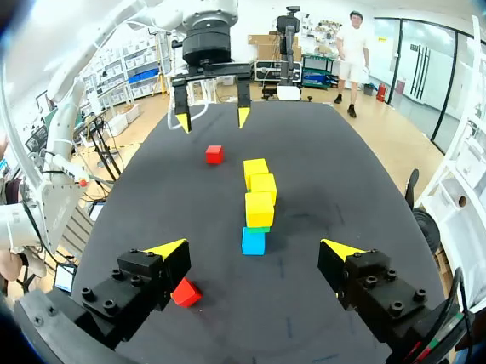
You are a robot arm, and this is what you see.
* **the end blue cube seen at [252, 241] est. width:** 2.9 cm
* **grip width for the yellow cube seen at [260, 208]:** 3.0 cm
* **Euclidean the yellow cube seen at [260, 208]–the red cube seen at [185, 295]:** 14.0 cm
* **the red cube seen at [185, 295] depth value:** 16.7 cm
